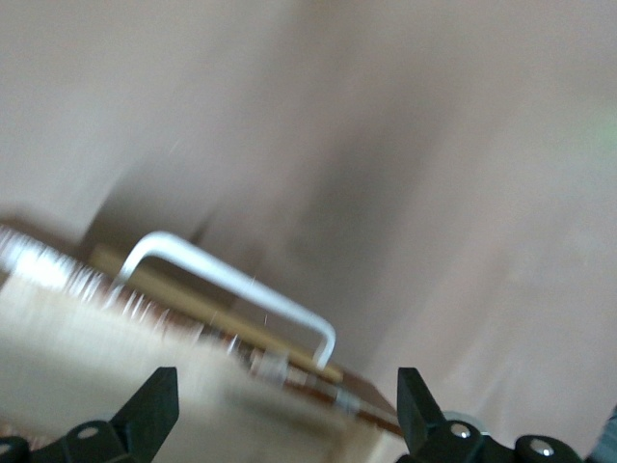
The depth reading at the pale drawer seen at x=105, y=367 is 264 millimeters.
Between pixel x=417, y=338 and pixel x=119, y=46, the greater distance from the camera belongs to pixel x=417, y=338.
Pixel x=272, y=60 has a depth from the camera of 403 millimeters.
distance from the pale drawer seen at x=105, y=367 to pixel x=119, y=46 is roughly 299 millimeters
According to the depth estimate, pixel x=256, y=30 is 395 millimeters from the camera.
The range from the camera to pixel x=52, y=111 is 354 millimeters.
